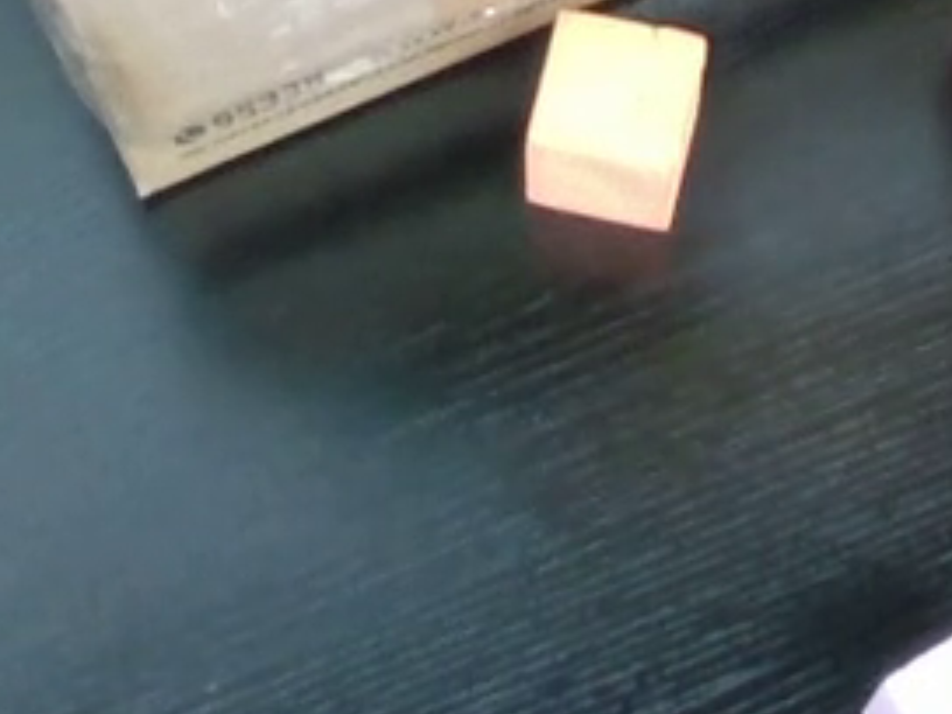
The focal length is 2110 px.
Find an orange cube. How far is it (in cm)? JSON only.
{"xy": [621, 82], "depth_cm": 50.2}
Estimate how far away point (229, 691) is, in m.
0.489
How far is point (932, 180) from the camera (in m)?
0.519
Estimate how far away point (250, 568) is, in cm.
50.0
